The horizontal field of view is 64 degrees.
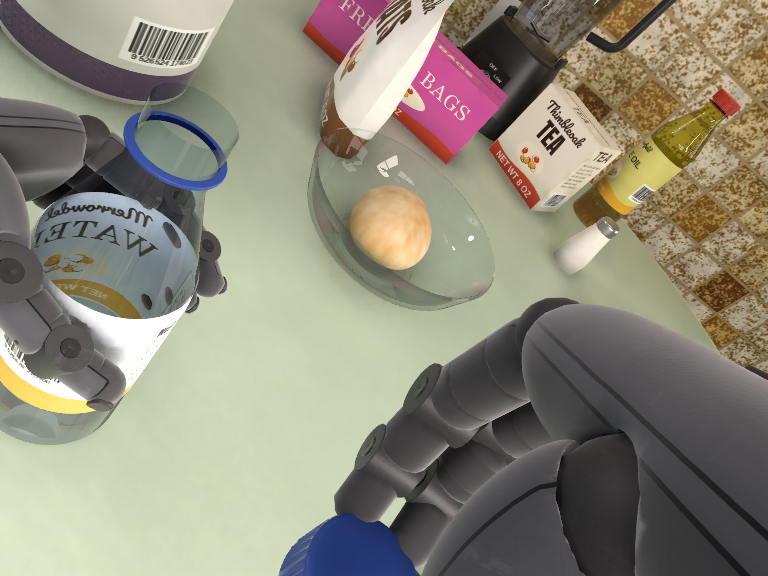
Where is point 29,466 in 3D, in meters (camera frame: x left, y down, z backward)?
(0.174, 0.087, -0.300)

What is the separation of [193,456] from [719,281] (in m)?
1.240

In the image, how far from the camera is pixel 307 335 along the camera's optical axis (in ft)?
1.526

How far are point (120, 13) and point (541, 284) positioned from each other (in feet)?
1.753

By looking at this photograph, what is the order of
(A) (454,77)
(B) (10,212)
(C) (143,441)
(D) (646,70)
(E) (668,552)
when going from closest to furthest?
(E) (668,552), (B) (10,212), (C) (143,441), (A) (454,77), (D) (646,70)

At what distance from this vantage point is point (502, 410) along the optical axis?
0.495 feet

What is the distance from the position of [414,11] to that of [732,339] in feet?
3.736

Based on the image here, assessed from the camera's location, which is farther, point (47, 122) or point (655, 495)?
point (47, 122)

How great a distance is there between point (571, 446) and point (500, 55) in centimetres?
89.4

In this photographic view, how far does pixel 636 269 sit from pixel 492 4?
52.8cm

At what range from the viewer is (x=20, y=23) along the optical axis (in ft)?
1.476

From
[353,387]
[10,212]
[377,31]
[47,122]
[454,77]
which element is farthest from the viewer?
[454,77]

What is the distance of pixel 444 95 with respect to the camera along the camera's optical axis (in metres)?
0.754

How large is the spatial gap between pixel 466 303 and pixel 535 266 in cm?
18.9

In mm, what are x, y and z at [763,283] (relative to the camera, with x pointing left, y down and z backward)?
(-783, -9, -1263)

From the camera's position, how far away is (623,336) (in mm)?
102

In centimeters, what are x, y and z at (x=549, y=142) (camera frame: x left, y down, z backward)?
(-23.0, -20.2, -85.0)

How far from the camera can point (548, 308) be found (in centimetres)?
13.5

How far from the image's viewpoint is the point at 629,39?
0.860m

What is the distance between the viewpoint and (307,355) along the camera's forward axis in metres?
0.453

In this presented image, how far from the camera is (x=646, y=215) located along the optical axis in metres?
1.239

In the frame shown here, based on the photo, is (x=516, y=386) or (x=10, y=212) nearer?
(x=516, y=386)
